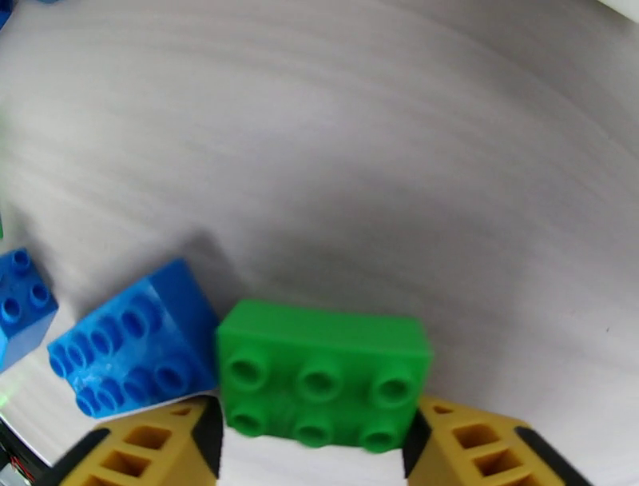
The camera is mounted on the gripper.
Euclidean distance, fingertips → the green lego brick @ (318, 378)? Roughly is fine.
approx. 0.03 m
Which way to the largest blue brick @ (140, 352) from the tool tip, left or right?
left
